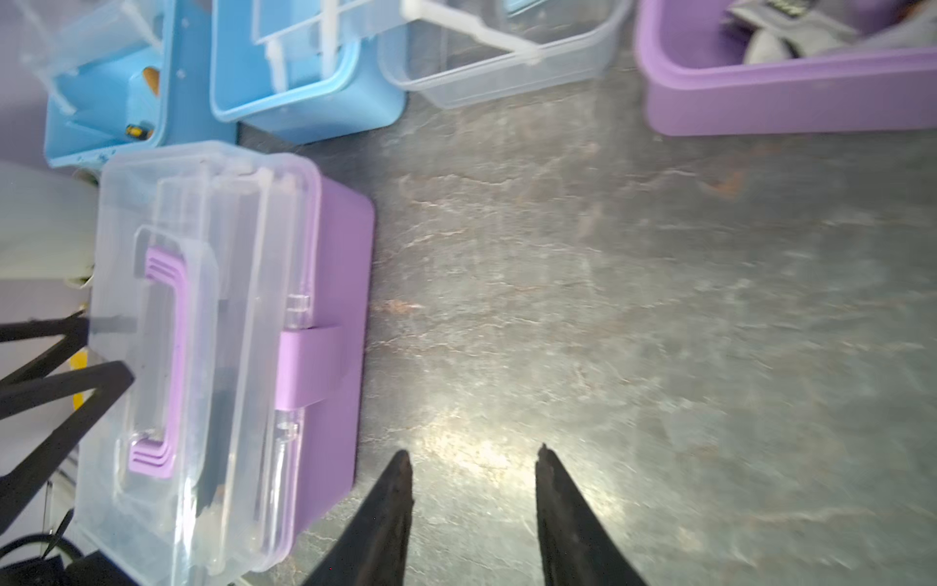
The distance between the camera and the latch near column 309, row 366 comes out to 8.4 in.
To reach the latch near column 309, row 366, the hand has to go left.
